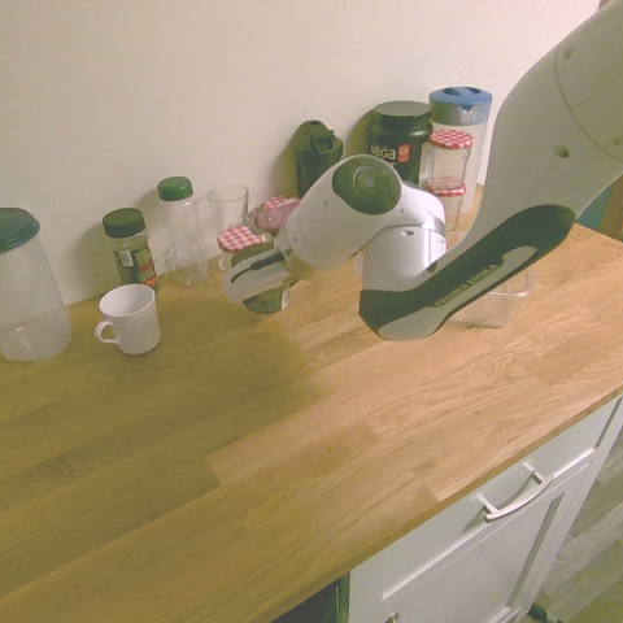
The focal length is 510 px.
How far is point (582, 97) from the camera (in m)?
0.301
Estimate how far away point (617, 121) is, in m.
0.293
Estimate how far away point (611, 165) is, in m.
0.314
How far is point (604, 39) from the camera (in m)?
0.288
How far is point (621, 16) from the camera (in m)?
0.282
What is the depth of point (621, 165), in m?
0.312
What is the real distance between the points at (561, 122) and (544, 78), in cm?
3.3
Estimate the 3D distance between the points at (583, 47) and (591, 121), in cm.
4.3
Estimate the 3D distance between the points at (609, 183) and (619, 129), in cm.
4.3
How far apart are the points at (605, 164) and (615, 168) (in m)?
0.007
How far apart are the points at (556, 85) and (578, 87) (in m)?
0.016
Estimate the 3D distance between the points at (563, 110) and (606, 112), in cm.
2.4
